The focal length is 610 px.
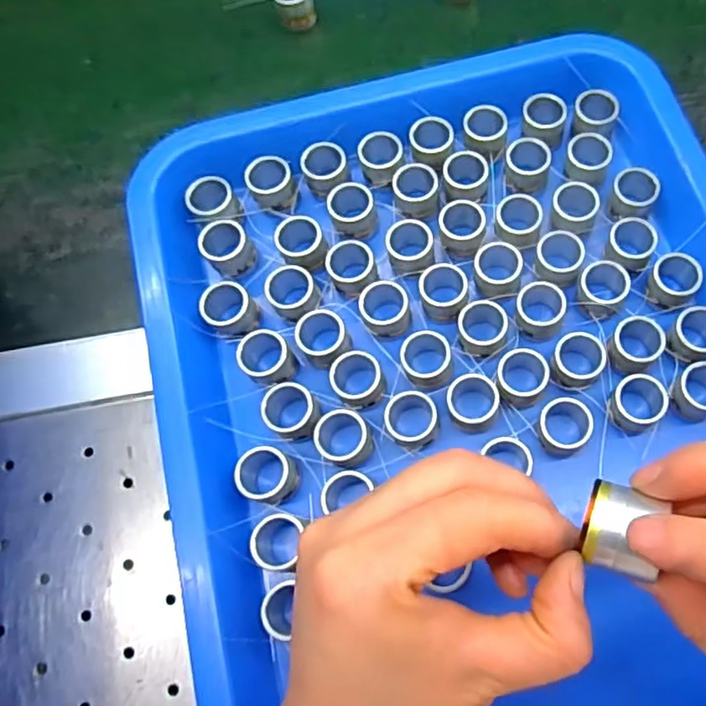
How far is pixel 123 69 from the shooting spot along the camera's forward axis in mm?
444

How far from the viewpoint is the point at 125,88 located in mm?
440

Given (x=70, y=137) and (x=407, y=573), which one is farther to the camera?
(x=70, y=137)

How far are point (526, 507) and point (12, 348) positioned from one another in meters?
0.32

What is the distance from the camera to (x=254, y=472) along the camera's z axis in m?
0.32

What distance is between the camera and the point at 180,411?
0.30m

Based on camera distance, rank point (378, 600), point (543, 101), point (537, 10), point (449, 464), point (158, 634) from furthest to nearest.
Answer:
point (537, 10)
point (543, 101)
point (158, 634)
point (449, 464)
point (378, 600)

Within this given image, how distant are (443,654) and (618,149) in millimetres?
309

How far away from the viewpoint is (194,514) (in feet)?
0.93

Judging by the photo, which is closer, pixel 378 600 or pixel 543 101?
pixel 378 600

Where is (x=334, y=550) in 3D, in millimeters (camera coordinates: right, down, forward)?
(-3, 52, 161)

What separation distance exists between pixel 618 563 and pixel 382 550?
0.07 metres

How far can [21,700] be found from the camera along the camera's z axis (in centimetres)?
30.4

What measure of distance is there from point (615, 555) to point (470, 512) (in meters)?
0.04

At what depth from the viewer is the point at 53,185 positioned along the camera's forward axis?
0.42m

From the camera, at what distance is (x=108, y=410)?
1.139ft

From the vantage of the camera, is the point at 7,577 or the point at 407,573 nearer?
the point at 407,573

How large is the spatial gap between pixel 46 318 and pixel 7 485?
96mm

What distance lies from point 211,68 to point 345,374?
0.797 feet

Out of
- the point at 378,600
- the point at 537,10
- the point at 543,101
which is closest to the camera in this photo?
the point at 378,600

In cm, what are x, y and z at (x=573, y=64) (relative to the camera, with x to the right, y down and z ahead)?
(12.9, -16.5, 33.9)

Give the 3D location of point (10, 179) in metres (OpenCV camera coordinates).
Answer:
(-0.199, -0.104, 0.422)

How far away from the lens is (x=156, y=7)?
0.46 meters
